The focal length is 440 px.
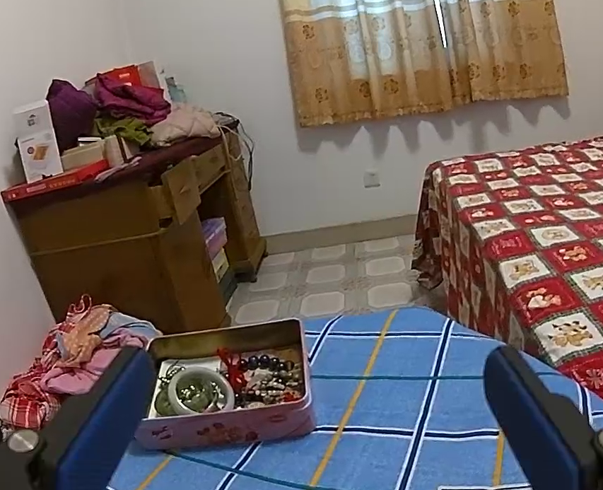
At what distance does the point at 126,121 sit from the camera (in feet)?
4.97

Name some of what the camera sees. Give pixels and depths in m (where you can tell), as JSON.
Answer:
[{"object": "box", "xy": [229, 423], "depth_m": 0.401}, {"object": "bangle", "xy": [201, 392]}]

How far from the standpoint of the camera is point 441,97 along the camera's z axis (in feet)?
6.70

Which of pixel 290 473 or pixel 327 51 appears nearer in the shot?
pixel 290 473

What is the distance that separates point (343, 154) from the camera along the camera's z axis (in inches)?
90.29

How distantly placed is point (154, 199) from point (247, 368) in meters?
0.87

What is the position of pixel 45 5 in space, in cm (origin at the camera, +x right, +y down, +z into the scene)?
(-113.1, -103.1, 143.9)

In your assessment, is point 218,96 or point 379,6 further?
point 218,96

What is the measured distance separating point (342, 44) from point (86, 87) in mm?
1254

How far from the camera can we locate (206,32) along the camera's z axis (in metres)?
2.10

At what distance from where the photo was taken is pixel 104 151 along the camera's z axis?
135.7 cm

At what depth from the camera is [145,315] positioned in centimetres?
139.4

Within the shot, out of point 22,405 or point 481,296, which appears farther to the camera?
point 22,405

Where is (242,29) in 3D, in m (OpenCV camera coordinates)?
(-0.321, -1.137, 2.083)

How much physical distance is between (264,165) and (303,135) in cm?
27.2

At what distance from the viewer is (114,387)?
9.6cm

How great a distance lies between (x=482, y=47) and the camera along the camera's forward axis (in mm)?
1896

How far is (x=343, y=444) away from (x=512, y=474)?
163 millimetres
